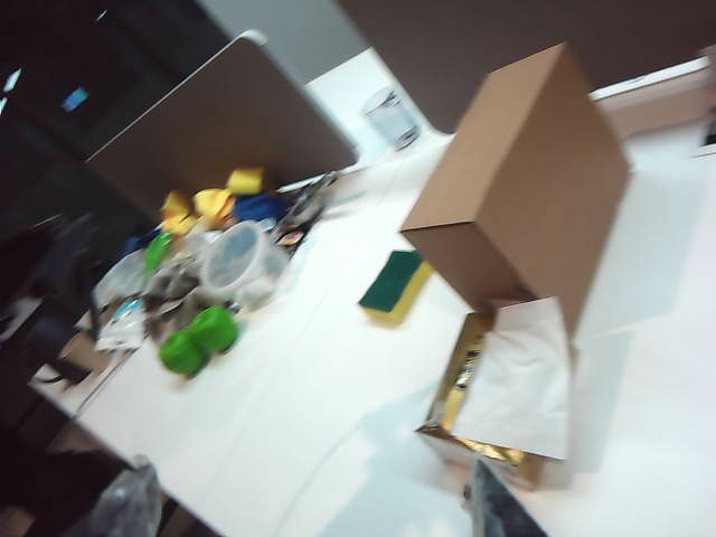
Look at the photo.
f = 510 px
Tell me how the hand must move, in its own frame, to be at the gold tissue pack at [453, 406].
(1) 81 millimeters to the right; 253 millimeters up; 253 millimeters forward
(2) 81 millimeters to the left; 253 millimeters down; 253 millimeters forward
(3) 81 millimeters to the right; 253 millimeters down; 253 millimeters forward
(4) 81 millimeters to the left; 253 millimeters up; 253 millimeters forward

(3)

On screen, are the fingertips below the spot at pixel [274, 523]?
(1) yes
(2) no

(2)

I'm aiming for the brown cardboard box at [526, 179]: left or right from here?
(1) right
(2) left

(1)

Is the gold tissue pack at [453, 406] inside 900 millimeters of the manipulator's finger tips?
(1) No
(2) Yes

(2)

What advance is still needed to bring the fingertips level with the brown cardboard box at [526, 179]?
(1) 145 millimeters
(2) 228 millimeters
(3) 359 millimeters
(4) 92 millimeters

(3)

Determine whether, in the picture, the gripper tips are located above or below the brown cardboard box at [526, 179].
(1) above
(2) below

(2)

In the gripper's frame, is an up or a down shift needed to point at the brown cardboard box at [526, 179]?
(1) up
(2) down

(2)

